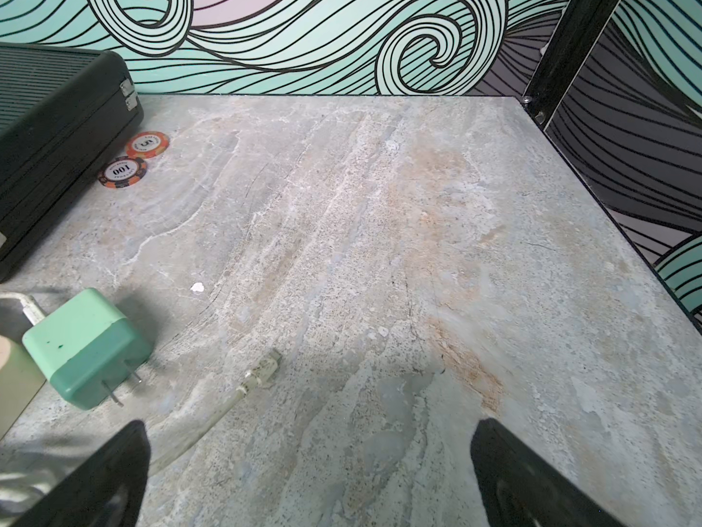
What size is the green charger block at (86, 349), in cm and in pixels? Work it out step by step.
Real span ~ 5.2 cm
Edge pixels: (52, 312), (118, 384)
Span in the image = sqrt((118 - 52)**2 + (384 - 312)**2) = 98 px
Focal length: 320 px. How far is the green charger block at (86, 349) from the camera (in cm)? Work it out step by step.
Distance from the camera = focal length * real span / span in the image = 320 * 5.2 / 98 = 17.0 cm
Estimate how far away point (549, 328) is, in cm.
21.2
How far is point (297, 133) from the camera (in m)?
0.344
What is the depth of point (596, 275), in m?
0.240
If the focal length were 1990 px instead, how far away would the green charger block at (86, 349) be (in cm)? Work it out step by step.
Distance from the camera = focal length * real span / span in the image = 1990 * 5.2 / 98 = 105.6 cm
